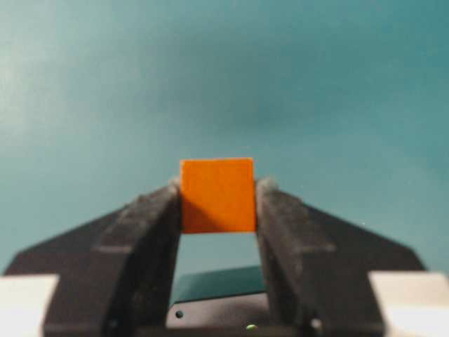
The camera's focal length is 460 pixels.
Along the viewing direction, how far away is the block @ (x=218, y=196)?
14.7 centimeters.

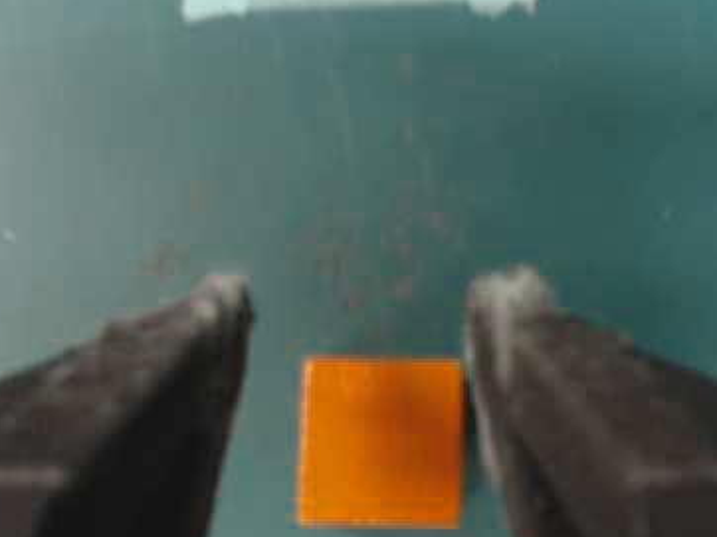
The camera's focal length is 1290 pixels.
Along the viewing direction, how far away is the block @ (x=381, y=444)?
19.3 centimeters.

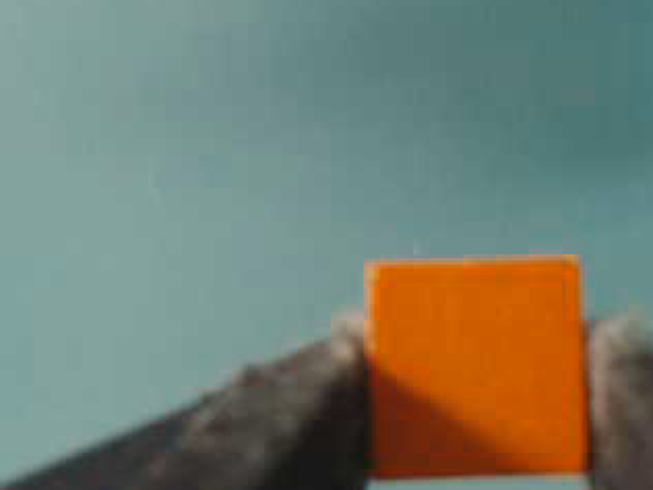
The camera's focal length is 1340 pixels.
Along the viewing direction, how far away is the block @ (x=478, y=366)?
14.6 centimeters.

